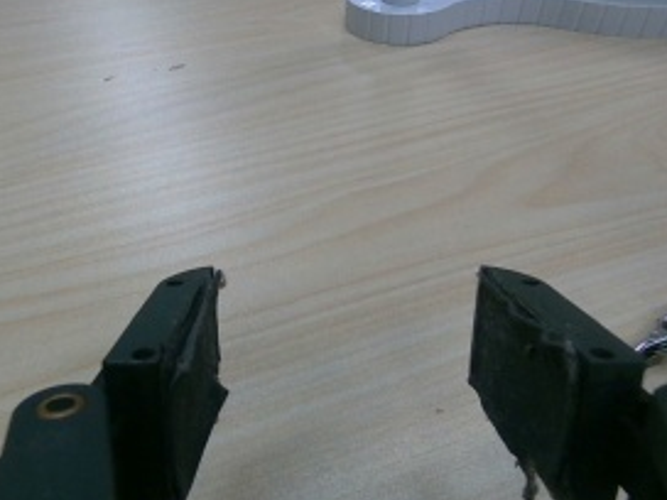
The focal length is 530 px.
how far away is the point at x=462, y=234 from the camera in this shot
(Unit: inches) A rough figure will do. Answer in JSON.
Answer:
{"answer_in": 7}
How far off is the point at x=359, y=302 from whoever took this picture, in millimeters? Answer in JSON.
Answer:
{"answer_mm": 154}
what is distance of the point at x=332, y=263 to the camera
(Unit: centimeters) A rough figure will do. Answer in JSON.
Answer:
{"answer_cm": 17}
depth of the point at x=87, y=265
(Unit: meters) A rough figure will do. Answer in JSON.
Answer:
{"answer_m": 0.16}
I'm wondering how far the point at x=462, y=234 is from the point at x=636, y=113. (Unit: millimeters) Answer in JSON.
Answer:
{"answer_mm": 122}
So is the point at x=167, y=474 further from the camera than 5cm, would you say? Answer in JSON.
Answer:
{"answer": true}
